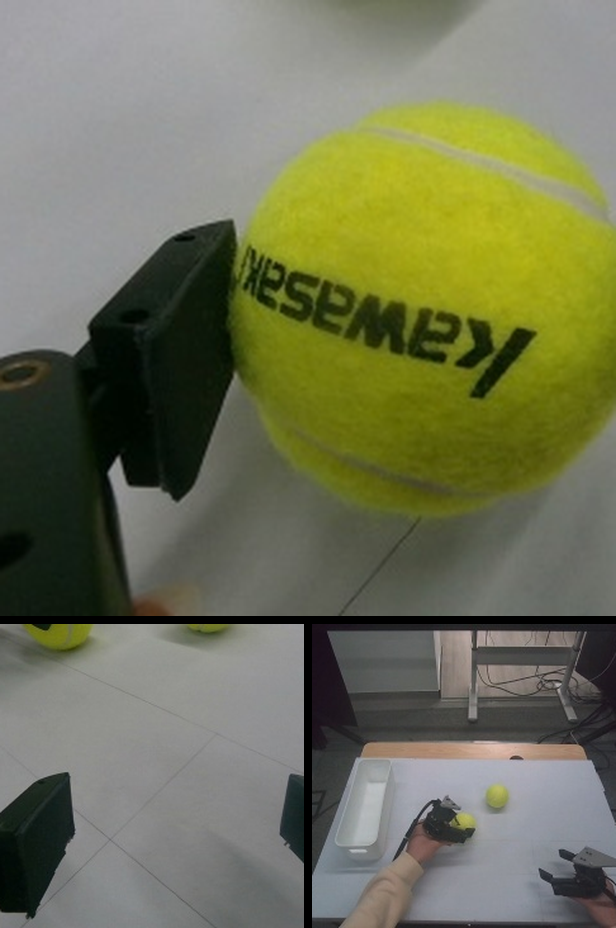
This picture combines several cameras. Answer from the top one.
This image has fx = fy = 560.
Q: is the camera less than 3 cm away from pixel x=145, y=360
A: nope
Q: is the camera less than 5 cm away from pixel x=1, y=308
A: nope
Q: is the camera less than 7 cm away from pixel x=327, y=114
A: nope
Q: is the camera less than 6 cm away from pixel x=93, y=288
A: nope
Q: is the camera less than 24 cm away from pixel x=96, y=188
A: yep
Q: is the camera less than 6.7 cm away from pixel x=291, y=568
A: nope
